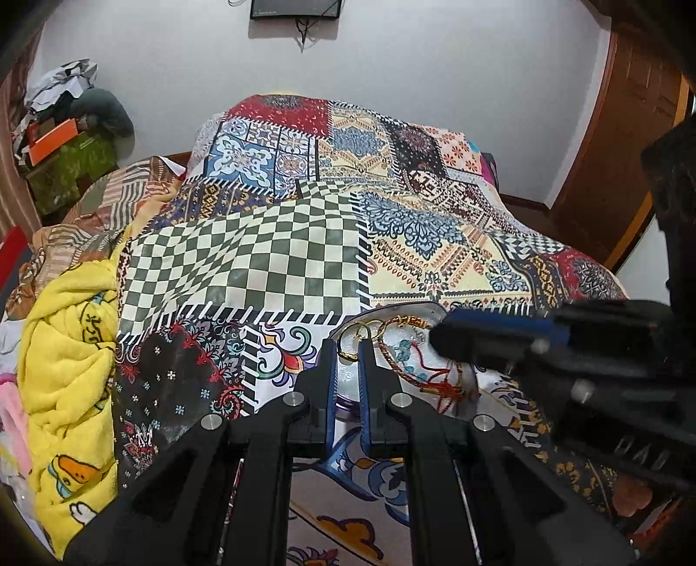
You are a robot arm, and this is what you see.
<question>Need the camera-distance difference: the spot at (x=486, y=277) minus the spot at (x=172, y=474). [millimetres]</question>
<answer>188</answer>
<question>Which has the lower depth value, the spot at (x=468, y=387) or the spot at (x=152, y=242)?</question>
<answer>spot at (x=468, y=387)</answer>
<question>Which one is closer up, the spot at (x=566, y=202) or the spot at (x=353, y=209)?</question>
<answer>spot at (x=353, y=209)</answer>
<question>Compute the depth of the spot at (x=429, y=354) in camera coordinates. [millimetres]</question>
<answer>163</answer>
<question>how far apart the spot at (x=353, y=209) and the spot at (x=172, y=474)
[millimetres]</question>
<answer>261</answer>
